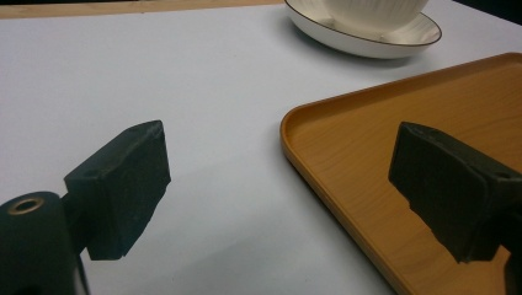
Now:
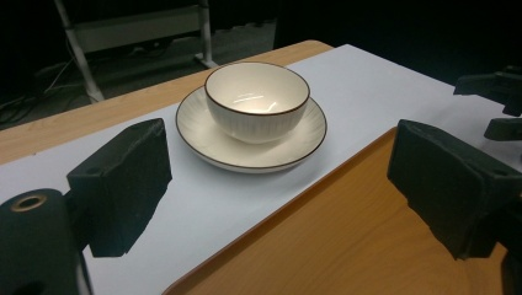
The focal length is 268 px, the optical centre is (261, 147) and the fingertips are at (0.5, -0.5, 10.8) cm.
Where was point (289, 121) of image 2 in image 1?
[415, 4]
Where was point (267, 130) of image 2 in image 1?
[390, 10]
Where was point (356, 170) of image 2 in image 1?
[468, 78]
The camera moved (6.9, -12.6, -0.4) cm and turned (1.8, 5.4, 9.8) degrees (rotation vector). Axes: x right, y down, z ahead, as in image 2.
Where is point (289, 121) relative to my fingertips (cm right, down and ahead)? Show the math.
In image 1: (415, 4)
Lens distortion: small
Corrected for the turn = (415, 4) rotated by (-1.8, -5.4, -9.8) degrees = (357, 0)
Parallax in y = 0 - 121 = -121 px
Pixels from centre = 0 - 147 = -147 px
Depth = (focal length * move down - pixels from centre * move ahead) / parallax = (268 * (-12.6) - (-147) * (-0.4)) / (-121) = (-3376.8 - 58.8) / (-121) = -3435.6 / (-121) = 28.4 cm
Right of the camera = (x - centre x) * depth / focal length = (289 - 261) * 28.4 / 268 = 3.0 cm
Down from the camera = (y - centre y) * depth / focal length = (121 - 147) * 28.4 / 268 = -2.8 cm
From the fingertips = (right, down, depth) - fingertips = (3.0, -2.8, 28.4) - (0.5, -0.5, 10.8) = (2.5, -2.3, 17.6) cm
Between the fingers? no
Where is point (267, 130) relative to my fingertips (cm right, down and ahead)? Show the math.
In image 1: (390, 10)
Lens distortion: small
Corrected for the turn = (390, 10) rotated by (-1.8, -5.4, -9.8) degrees = (336, 8)
Parallax in y = 8 - 130 = -122 px
Pixels from centre = 8 - 147 = -139 px
Depth = (focal length * move down - pixels from centre * move ahead) / parallax = (268 * (-12.6) - (-139) * (-0.4)) / (-122) = (-3376.8 - 55.6) / (-122) = -3432.4 / (-122) = 28.1 cm
Right of the camera = (x - centre x) * depth / focal length = (267 - 261) * 28.1 / 268 = 0.6 cm
Down from the camera = (y - centre y) * depth / focal length = (130 - 147) * 28.1 / 268 = -1.8 cm
From the fingertips = (right, down, depth) - fingertips = (0.6, -1.8, 28.1) - (0.5, -0.5, 10.8) = (0.1, -1.3, 17.3) cm
Between the fingers? no
